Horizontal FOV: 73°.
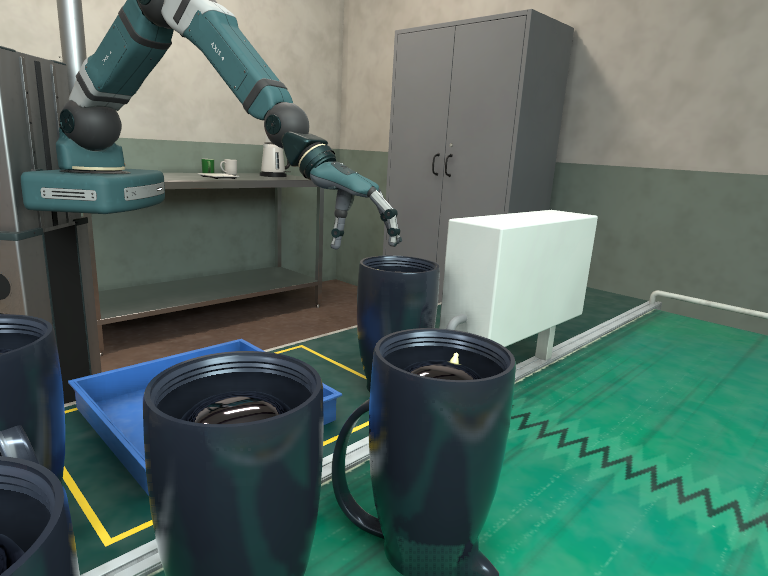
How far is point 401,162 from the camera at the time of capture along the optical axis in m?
3.160

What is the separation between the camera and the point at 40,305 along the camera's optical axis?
1.142m

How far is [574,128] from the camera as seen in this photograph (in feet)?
9.312

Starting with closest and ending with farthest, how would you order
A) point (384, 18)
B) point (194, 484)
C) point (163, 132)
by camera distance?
point (194, 484) → point (163, 132) → point (384, 18)

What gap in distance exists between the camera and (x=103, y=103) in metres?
1.079

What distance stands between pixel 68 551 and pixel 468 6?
3.546 m

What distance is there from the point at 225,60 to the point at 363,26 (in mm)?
3343

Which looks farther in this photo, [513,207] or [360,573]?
[513,207]

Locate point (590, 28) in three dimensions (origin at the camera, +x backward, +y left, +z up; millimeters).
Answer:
(-2701, -1084, 1363)

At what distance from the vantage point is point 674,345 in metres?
1.187

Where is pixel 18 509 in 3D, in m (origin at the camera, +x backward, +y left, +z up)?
(-0.300, 0.213, -0.129)

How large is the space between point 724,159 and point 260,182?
2.417 meters

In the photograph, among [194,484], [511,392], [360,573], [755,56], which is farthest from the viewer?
[755,56]

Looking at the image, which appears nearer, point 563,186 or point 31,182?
point 31,182

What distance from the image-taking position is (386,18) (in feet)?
12.009

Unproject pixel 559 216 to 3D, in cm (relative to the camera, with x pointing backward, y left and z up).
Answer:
(-93.4, -31.9, 13.0)

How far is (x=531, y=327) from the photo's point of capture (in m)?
0.887

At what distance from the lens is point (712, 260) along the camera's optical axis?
246.5 cm

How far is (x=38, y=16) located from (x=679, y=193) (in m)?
3.352

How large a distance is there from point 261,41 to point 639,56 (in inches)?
93.80

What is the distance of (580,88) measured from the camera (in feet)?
9.132

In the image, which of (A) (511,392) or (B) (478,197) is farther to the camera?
(B) (478,197)

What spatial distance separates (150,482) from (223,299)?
2.862 m
